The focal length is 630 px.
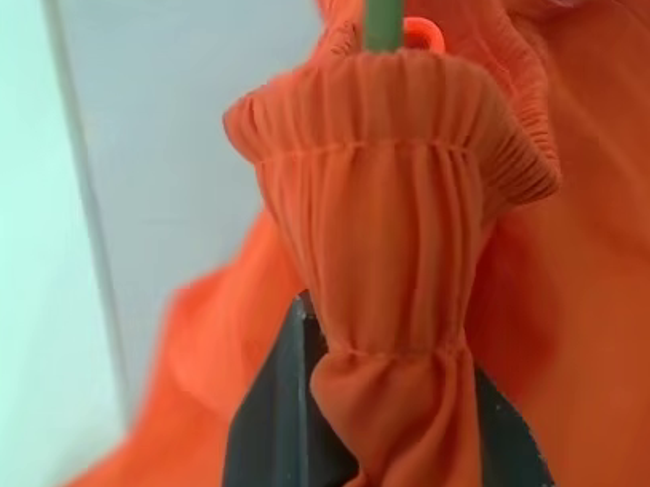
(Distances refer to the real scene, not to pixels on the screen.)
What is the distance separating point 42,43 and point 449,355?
16.01 inches

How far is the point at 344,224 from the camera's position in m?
0.062

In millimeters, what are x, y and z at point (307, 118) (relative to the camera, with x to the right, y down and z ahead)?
(-2, -12, 62)

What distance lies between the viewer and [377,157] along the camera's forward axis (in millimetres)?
61

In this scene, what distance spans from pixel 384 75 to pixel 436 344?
0.027 m

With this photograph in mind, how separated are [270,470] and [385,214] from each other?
0.028 meters

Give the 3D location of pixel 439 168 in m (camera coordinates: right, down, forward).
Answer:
(0.011, -0.007, 0.062)

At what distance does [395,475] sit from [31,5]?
17.24 inches

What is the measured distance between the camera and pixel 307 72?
0.204 ft

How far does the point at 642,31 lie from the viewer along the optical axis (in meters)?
0.177

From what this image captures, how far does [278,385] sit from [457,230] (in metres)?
0.025

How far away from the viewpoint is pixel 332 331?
6.5cm

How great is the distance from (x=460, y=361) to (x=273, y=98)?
3.3cm

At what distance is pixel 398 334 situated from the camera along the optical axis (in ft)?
0.209

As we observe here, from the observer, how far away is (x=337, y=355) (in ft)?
0.213

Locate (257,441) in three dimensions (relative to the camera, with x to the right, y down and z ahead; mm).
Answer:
(-7, 20, 64)

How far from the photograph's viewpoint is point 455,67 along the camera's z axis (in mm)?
62

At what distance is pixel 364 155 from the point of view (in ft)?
0.201
